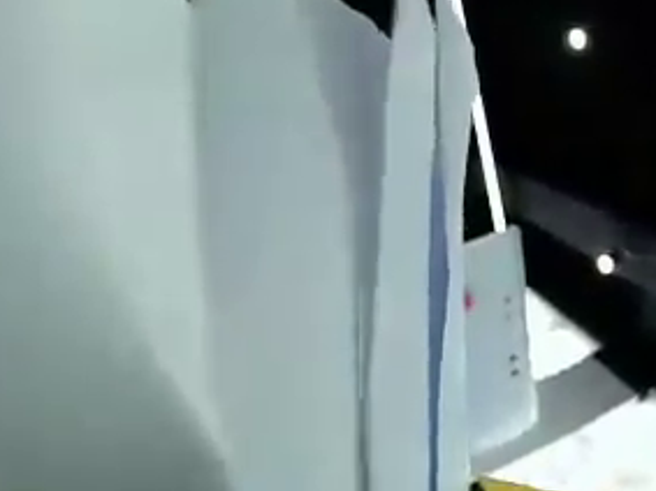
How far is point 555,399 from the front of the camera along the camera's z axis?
3380 millimetres

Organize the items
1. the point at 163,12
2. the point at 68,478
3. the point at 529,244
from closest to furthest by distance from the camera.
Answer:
the point at 68,478 → the point at 163,12 → the point at 529,244

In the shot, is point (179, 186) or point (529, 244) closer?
point (179, 186)

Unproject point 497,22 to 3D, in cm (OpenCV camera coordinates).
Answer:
(132.7, -190.3, 361.7)

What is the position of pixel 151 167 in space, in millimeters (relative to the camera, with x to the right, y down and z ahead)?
(-100, -42, 257)

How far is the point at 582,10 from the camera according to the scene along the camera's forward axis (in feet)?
8.58

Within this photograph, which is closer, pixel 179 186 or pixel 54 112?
pixel 54 112

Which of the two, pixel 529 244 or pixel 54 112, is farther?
pixel 529 244

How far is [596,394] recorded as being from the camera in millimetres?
3266

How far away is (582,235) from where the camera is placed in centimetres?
353.2

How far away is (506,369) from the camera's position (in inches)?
59.36

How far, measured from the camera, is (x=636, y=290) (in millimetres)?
3068

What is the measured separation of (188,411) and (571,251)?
417.9 centimetres

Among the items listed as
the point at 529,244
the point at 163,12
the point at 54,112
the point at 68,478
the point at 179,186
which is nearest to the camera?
the point at 68,478

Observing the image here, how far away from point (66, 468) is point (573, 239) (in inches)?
163.97

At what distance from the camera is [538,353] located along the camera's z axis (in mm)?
3952

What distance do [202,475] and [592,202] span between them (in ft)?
12.21

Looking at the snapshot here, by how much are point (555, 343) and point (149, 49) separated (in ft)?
14.34

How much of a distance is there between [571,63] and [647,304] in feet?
6.11

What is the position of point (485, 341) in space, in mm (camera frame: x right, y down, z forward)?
(482, 301, 1435)

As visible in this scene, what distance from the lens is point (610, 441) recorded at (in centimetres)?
280.8

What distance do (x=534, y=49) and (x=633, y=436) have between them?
3.02m

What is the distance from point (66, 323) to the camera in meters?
0.12
